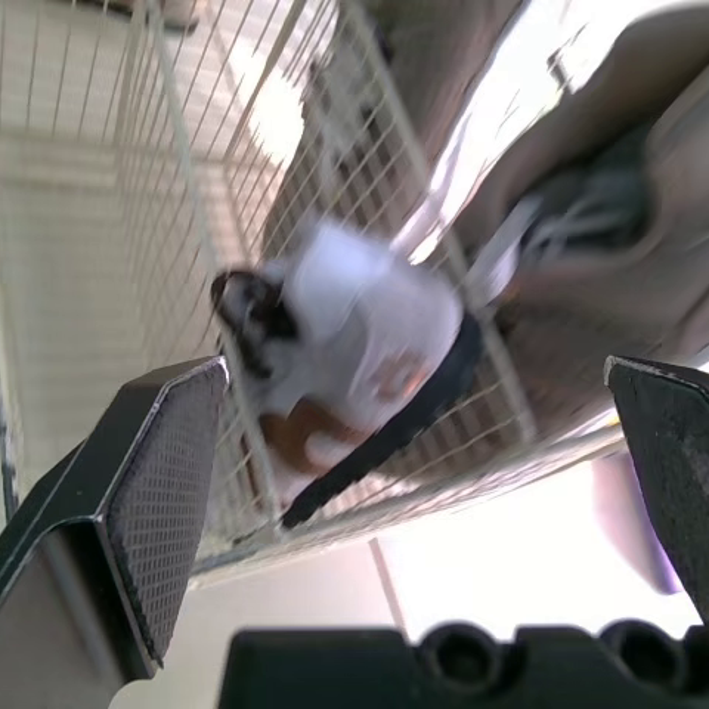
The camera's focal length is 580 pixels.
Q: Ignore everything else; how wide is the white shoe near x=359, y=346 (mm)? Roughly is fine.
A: 77 millimetres.
